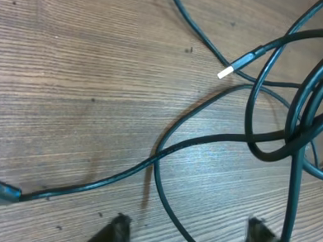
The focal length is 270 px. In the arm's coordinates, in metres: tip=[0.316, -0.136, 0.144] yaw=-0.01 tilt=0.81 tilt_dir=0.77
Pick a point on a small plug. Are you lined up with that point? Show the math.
Small plug: at (1, 191)
Going straight down, the gripper lands at: (76, 186)
Error right in the image ≈ -0.052 m
Error up in the image ≈ -0.001 m
Image right, in the arm's axes = (cos(yaw), sin(yaw)) = (cos(-0.01), sin(-0.01)) = (1.000, -0.010)
Image up, in the arm's axes = (-sin(yaw), cos(yaw)) = (0.010, 1.000)
Move = error right · image right + error up · image up = -0.052 · (1.000, -0.010) + (-0.001) · (0.010, 1.000) = (-0.052, 0.000) m
Goal = tip + move = (0.316, -0.136) + (-0.052, 0.000) = (0.264, -0.136) m
Length of the move = √((-0.052)² + 0.000²) = 0.052 m
Lined up (within 0.02 m)? 0.052 ≥ 0.02, so no
